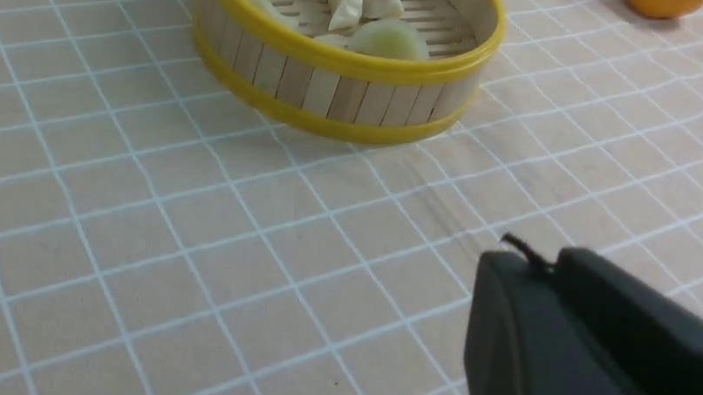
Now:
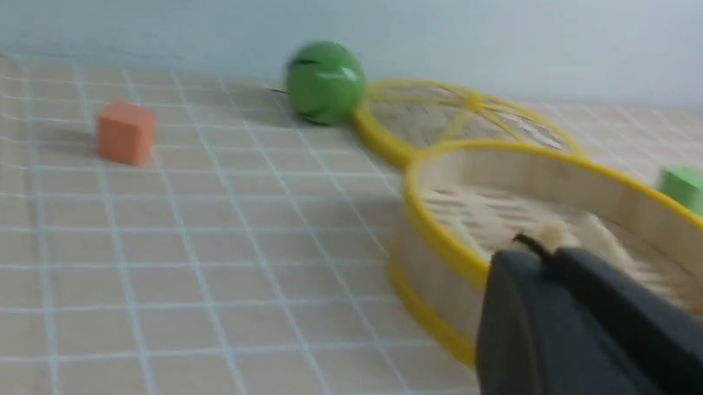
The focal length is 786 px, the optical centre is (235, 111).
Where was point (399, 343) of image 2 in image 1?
[199, 99]
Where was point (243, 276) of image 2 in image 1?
[50, 53]
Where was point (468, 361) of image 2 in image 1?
[260, 108]
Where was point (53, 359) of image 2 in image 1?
out of view
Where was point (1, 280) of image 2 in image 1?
out of view
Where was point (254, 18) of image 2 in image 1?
out of view
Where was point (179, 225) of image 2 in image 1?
out of view
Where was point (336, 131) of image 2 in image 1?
out of view
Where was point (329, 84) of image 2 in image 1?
out of view
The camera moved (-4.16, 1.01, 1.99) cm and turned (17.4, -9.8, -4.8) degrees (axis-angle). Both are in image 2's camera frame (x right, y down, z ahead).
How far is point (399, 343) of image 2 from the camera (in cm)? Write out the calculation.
Match in image 1: (199, 99)
Lens distortion: small
Without the rotation = (199, 99) rotated by (-17.4, 9.8, 4.8) degrees = (327, 348)
Shift in x = 327 - 399 = -72 px
Pixels from centre = 327 - 235 = 92 px
Depth = (focal length × move right - pixels from centre × move ahead) / shift = (786 × (-4.16) - 92 × 1.99) / (-72) = (-3269.76 - 183.08) / (-72) = -3452.84 / (-72) = 48.0 cm
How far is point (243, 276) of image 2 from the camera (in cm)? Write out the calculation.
Match in image 1: (50, 53)
Lens distortion: small
Without the rotation = (50, 53) rotated by (-17.4, 9.8, 4.8) degrees = (181, 284)
Shift in x = 181 - 243 = -62 px
Pixels from centre = 181 - 235 = -54 px
Depth = (focal length × move right - pixels from centre × move ahead) / shift = (786 × (-4.16) - (-54) × 1.99) / (-62) = (-3269.76 - (-107.46)) / (-62) = -3162.3 / (-62) = 51.0 cm
